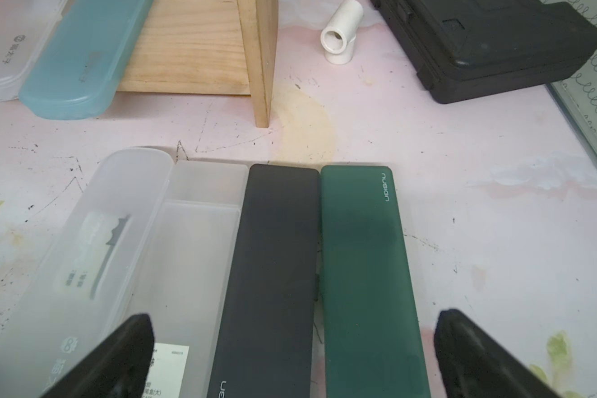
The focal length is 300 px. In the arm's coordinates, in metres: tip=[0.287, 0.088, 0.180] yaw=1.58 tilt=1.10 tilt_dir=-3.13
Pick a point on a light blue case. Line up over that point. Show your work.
Light blue case: at (67, 90)
Spot straight below the gripper: (293, 365)
Offset right in the image: about -0.196 m
Offset up in the image: about 0.183 m
Image right, in the arm's axes = (cos(yaw), sin(yaw)) = (cos(1.58), sin(1.58)) = (-0.009, 1.000)
Image up, in the arm's axes = (-sin(yaw), cos(yaw)) = (-1.000, -0.009)
Move = offset right * image right + offset up * image up = -0.196 * (-0.009, 1.000) + 0.183 * (-1.000, -0.009) = (-0.181, -0.198) m
Target = tip + move = (0.287, 0.088) + (-0.181, -0.198) = (0.106, -0.110) m
Length of the move = sqrt((-0.181)^2 + (-0.198)^2) = 0.268 m
Lined up already (within 0.02 m)? 0.268 >= 0.02, so no
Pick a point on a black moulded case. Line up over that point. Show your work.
Black moulded case: at (483, 39)
Spot straight below the gripper: (293, 365)
Offset right in the image: about 0.206 m
Offset up in the image: about 0.275 m
Image right, in the arm's axes = (cos(yaw), sin(yaw)) = (cos(1.58), sin(1.58)) = (-0.009, 1.000)
Image up, in the arm's axes = (-sin(yaw), cos(yaw)) = (-1.000, -0.009)
Move = offset right * image right + offset up * image up = 0.206 * (-0.009, 1.000) + 0.275 * (-1.000, -0.009) = (-0.277, 0.204) m
Target = tip + move = (0.287, 0.088) + (-0.277, 0.204) = (0.010, 0.292) m
Length of the move = sqrt((-0.277)^2 + 0.204^2) = 0.344 m
Lined up already (within 0.02 m)? 0.344 >= 0.02, so no
